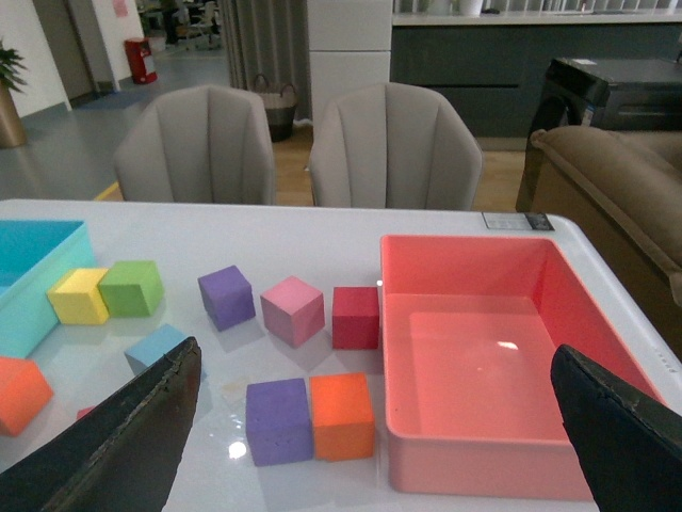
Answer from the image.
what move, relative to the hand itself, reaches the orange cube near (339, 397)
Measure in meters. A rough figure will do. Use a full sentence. My fingers reach the orange cube near (339, 397) once I move 0.01 m to the left, 0.26 m down and 0.22 m forward.
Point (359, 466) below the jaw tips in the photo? Yes.
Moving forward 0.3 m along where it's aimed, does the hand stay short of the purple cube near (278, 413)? No.
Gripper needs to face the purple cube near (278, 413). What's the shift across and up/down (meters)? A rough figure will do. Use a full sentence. To face the purple cube near (278, 413) head-on, the hand should translate 0.07 m to the left and 0.26 m down.
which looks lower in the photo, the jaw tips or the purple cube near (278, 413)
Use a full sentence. The purple cube near (278, 413) is lower in the photo.
